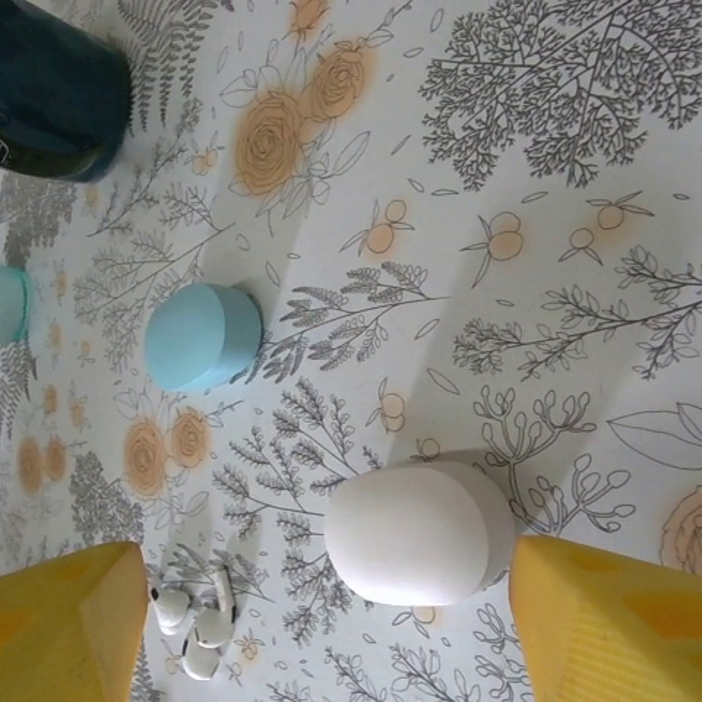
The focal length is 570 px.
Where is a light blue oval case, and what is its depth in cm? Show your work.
Location: (205, 329)
Opposite edges: (202, 284), (202, 389)
Apparent size = 389 - 284 = 105 px
Physical size ~ 4.5 cm
Distance from the camera = focal length * physical size / apparent size = 570 * 4.5 / 105 = 24.4 cm
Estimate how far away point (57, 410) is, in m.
0.372
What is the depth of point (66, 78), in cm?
28.8
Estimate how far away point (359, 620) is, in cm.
20.9
